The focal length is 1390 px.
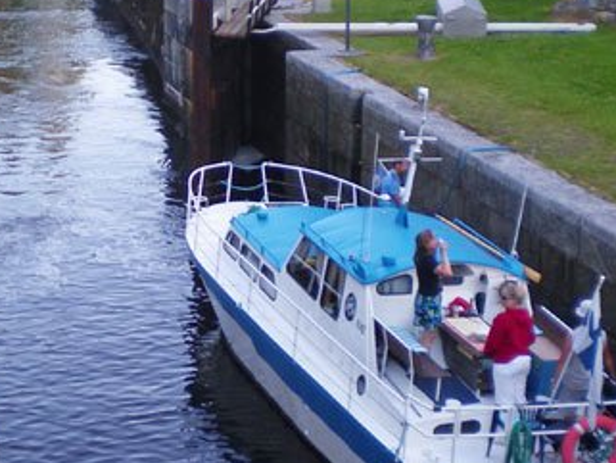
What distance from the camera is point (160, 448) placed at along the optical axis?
16.2 meters

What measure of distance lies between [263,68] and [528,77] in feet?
21.6

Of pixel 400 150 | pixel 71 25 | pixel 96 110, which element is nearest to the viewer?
pixel 400 150

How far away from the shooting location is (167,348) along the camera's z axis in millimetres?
18869

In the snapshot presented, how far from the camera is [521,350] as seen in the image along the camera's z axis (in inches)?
543

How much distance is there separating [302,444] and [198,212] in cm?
464

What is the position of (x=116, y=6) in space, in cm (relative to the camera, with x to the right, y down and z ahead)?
(-636, -747, 4555)

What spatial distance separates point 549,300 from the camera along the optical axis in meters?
16.9

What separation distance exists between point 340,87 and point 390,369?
9338 mm

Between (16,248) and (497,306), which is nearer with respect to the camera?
(497,306)

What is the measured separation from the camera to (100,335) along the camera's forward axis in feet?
62.2

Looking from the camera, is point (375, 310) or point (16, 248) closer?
point (375, 310)

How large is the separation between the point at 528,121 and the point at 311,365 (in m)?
6.49

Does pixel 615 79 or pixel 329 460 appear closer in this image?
pixel 329 460

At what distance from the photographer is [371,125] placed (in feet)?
72.1

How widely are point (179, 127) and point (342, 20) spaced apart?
4.46 metres

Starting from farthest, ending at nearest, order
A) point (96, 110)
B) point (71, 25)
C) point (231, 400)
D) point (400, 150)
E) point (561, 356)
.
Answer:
point (71, 25)
point (96, 110)
point (400, 150)
point (231, 400)
point (561, 356)

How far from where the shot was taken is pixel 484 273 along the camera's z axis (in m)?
15.1

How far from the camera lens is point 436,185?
65.0 ft

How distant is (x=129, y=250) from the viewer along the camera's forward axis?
879 inches

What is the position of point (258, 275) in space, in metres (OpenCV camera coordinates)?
(-0.63, 0.55, 17.50)

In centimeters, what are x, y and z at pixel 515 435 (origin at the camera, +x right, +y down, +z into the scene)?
(191, 189, 1331)

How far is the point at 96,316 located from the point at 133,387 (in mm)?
2235
